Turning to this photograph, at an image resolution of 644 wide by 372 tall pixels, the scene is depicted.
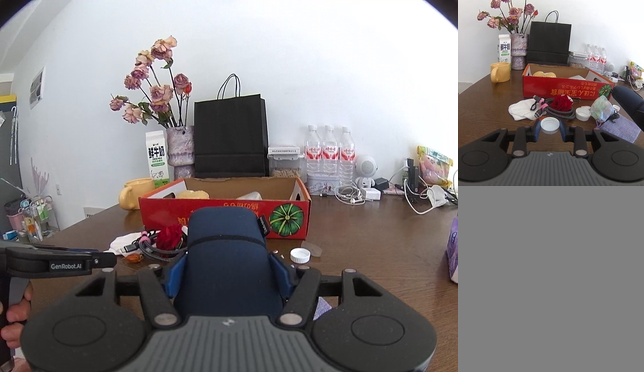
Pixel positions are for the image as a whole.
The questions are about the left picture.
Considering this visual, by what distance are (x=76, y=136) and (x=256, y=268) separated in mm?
1497

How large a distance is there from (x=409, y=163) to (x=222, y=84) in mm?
764

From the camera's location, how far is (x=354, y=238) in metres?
0.34

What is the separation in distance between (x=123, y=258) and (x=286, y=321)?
331mm

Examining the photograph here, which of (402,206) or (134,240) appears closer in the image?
(134,240)

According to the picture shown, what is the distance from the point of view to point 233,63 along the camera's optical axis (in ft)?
2.32

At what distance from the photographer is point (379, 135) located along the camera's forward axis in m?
0.62

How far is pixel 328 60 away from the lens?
594mm

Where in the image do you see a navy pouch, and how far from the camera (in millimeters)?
(226, 257), 121 millimeters

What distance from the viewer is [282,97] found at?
0.70m

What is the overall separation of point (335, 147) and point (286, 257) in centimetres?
52.3

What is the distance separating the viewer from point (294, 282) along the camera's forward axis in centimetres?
8.7

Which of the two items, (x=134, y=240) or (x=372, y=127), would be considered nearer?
(x=134, y=240)

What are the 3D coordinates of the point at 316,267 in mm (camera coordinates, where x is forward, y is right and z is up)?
(276, 123, -86)

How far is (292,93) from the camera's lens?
68.2cm

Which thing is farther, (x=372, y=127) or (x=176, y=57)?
(x=176, y=57)

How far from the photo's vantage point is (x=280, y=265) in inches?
4.23

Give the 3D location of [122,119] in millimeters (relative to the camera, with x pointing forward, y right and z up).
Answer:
(937, -554, 452)
